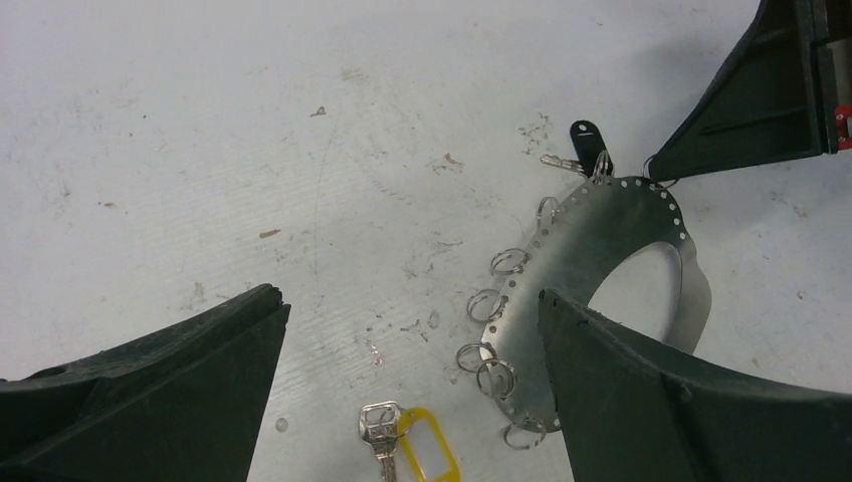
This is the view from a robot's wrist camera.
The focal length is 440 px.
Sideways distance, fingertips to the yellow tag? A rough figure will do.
1 centimetre to the right.
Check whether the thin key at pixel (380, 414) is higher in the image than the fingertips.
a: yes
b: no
b: no
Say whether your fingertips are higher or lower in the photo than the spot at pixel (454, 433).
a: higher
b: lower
a: higher
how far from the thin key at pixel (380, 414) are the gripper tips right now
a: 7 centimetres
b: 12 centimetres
b: 12 centimetres
